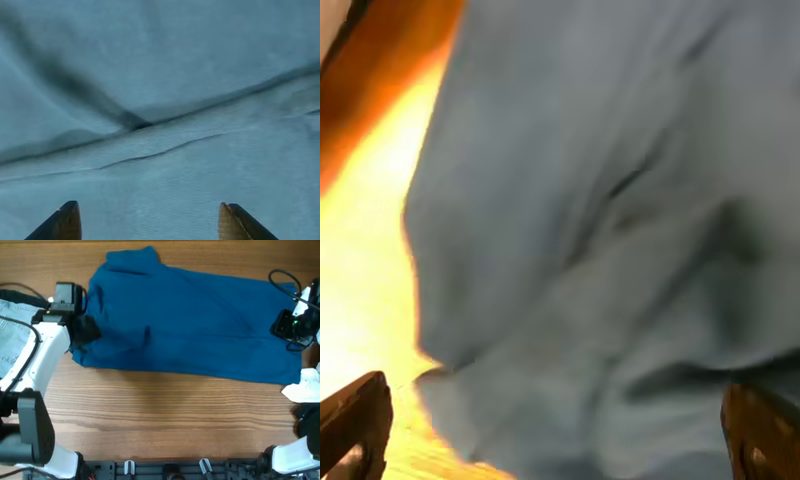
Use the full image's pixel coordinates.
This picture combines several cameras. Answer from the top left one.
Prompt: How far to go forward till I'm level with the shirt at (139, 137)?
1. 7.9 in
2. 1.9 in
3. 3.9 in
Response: 3. 3.9 in

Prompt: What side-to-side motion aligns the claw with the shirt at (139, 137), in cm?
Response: 1.1 cm left

